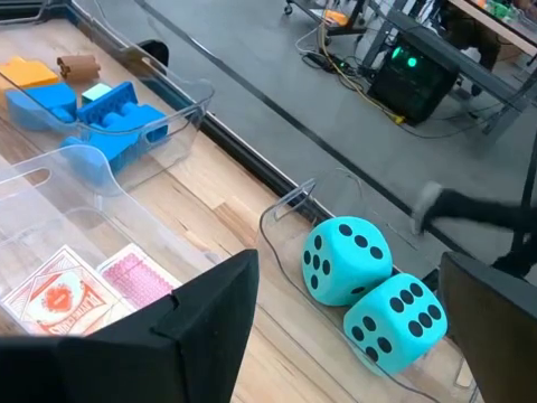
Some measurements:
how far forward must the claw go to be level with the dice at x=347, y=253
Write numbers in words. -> Twenty-five centimetres.
